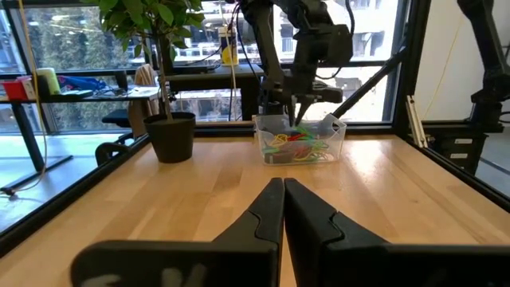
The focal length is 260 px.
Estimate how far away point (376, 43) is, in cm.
307.1
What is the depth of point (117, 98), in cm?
189.4
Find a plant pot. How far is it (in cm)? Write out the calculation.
Position in the image: (170, 134)
Opposite edges: (149, 137), (193, 137)
Size in the image = 193 - 149 = 44 px
Actual size ≈ 9.7 cm
Depth = focal length × actual size / size in the image = 260 × 9.7 / 44 = 57.3 cm
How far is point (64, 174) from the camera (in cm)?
262.2
